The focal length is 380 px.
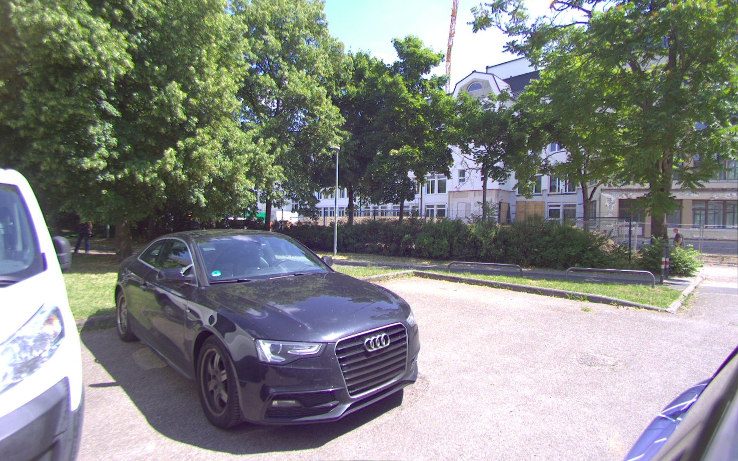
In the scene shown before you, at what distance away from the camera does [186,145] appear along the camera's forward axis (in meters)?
10.3

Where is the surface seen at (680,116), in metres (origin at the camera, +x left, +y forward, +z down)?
(-8.83, 10.66, -2.94)

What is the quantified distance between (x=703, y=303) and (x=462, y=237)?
8.44 metres

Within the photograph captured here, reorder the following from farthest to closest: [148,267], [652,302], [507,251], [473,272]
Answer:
[507,251] > [473,272] > [652,302] > [148,267]

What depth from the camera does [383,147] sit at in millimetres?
17384

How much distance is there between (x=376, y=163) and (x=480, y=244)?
5.52 m

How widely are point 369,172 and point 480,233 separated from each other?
5502mm

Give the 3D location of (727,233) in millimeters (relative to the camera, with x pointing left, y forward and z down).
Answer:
(-32207, 33796, 621)

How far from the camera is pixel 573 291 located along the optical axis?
779 cm

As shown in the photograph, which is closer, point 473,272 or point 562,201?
point 473,272

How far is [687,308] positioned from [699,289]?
10.9 ft

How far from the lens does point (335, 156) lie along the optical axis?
19129 mm

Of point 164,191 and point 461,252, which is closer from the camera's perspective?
point 164,191

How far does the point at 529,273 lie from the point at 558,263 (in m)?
2.76

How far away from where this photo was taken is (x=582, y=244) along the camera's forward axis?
1342 centimetres

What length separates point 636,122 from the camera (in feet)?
37.6

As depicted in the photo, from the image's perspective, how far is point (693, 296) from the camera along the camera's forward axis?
8.13 meters

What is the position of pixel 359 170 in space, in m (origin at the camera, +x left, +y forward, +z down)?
(0.22, 19.89, -2.77)

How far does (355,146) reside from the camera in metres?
17.8

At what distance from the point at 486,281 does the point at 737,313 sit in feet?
14.2

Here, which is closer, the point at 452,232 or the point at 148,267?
the point at 148,267

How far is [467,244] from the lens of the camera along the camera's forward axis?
15.3 metres

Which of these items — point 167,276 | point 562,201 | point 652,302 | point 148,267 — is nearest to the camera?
point 167,276
